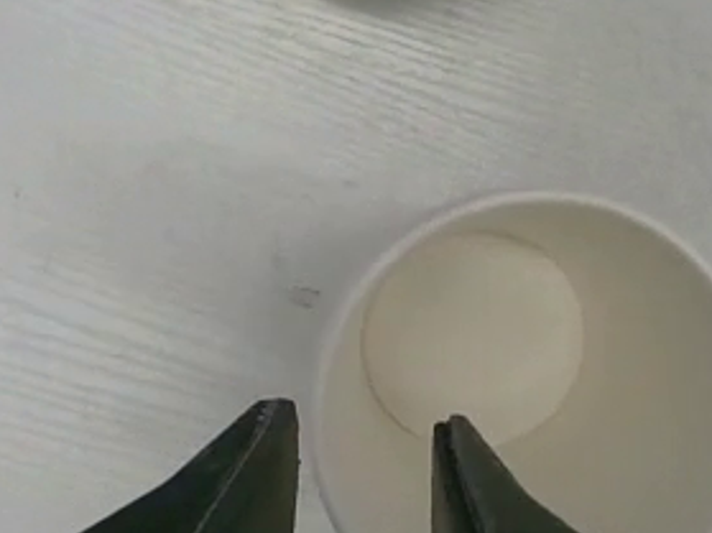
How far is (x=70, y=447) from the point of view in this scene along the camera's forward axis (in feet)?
0.963

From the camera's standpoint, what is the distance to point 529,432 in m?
0.292

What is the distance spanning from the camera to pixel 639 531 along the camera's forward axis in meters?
0.208

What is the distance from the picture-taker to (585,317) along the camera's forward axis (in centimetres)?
28.7

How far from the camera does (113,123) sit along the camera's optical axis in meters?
0.284

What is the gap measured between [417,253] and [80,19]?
113 mm

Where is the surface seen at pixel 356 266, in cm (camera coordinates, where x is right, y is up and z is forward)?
(0.0, 0.0, 28.9)

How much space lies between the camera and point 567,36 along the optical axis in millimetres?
284

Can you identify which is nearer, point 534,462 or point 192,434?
point 534,462

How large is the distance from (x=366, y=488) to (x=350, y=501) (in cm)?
1.1

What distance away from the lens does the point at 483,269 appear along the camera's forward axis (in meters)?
0.290

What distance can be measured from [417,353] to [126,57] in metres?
0.116

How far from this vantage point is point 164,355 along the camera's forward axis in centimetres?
29.1

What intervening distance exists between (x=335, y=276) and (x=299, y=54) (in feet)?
0.206

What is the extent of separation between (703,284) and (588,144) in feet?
0.344

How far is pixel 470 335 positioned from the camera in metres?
0.292

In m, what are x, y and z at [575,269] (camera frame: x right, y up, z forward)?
(0.062, -0.001, 0.281)

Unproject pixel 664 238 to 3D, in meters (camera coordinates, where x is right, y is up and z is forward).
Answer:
(0.058, 0.005, 0.185)
